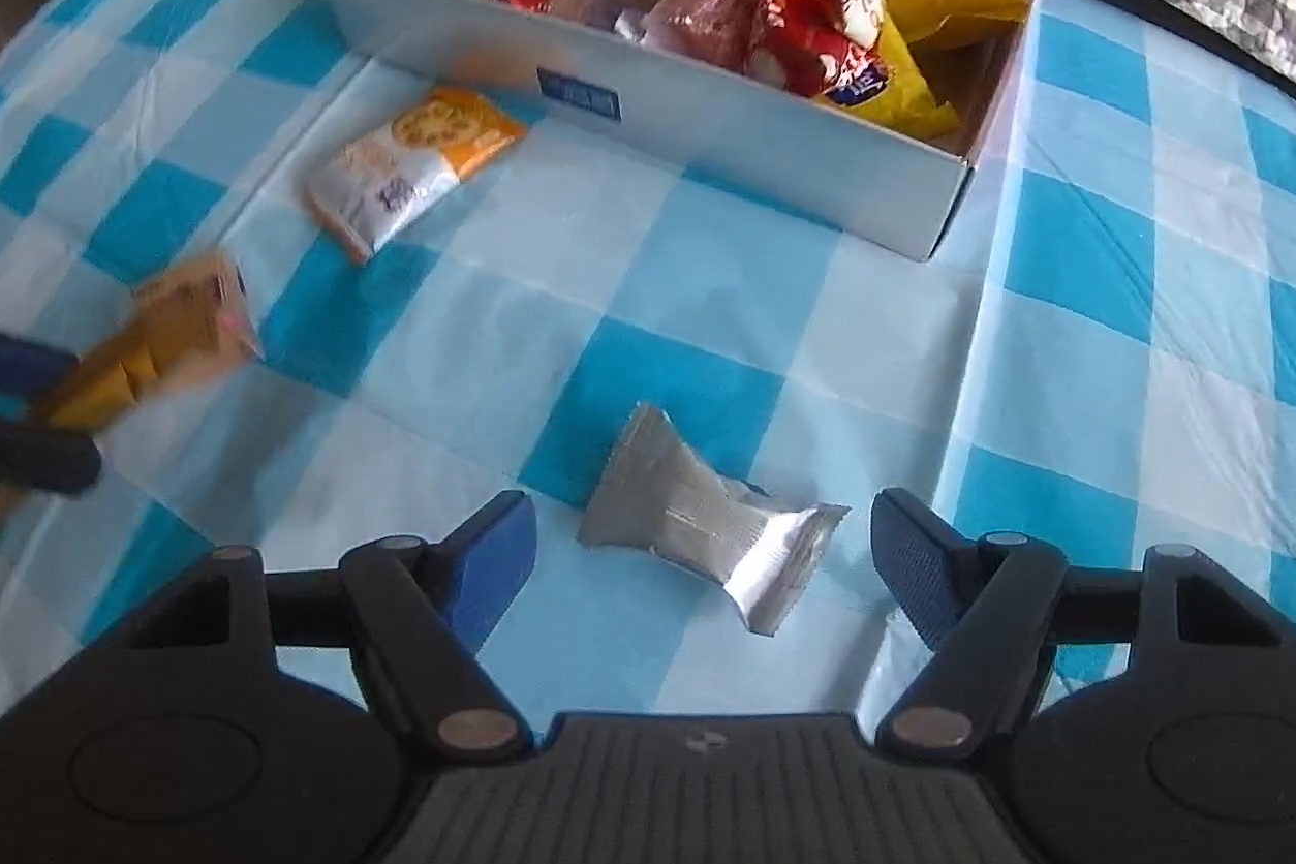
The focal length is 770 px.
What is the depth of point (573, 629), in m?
0.17
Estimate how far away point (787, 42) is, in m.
0.21
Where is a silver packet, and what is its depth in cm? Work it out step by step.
Position in the image: (659, 501)
Opposite edges: (604, 467), (810, 575)
Size in pixels = √((810 - 604)² + (575 - 467)²) = 233 px
Real size ≈ 5.7 cm
Distance = focal length × real size / size in pixels = 770 × 5.7 / 233 = 18.8 cm
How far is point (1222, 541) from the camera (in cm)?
18.7
